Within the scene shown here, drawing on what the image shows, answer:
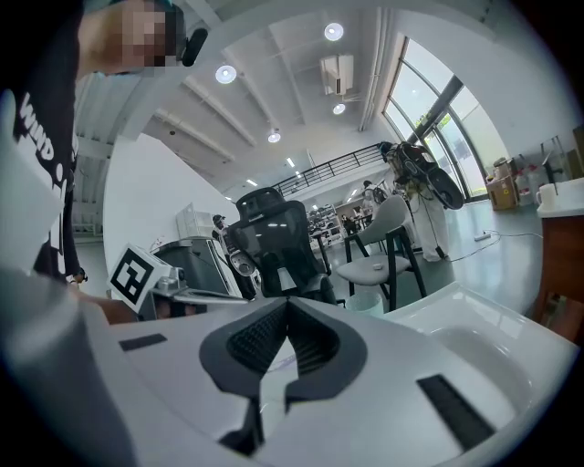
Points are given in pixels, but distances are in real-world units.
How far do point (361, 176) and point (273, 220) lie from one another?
5.547 m

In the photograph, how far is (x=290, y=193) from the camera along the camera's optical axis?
5.720 meters

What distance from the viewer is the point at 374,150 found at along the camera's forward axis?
191.41 inches

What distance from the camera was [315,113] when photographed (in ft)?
15.083

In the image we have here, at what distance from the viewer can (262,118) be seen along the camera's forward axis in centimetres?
465.8

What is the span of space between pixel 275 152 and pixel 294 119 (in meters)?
1.666

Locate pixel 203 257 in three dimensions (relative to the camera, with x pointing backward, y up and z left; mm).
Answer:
(-1067, -232, 766)

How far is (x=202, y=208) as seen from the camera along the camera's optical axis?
2.864m

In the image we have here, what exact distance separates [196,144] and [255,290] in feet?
20.471

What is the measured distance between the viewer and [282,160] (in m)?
5.980

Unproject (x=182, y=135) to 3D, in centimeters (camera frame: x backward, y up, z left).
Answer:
(-387.1, 372.1, 420.9)

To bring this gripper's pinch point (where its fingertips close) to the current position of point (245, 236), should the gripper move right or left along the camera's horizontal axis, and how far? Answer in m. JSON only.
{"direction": "left", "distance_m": 0.279}

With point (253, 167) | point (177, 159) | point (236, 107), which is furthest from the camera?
point (253, 167)

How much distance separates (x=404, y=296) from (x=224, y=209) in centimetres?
415.7

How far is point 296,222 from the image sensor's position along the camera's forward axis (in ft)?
2.590

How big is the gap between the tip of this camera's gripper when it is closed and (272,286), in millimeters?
892

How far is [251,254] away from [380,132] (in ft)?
21.611

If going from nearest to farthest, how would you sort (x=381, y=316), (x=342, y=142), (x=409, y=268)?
(x=381, y=316) < (x=409, y=268) < (x=342, y=142)

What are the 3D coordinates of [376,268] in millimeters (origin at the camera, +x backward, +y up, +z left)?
(-635, -195, -441)

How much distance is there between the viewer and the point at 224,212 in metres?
3.661

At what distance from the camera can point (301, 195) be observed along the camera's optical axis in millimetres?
5601

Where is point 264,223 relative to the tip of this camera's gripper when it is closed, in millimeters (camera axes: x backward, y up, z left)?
(-669, 99, 148)

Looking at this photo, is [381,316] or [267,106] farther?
[267,106]

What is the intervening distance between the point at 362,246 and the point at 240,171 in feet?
22.088

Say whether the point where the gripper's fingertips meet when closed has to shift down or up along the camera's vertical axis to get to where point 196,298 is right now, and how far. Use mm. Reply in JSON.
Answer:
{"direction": "down", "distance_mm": 32}

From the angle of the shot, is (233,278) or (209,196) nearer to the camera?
(233,278)
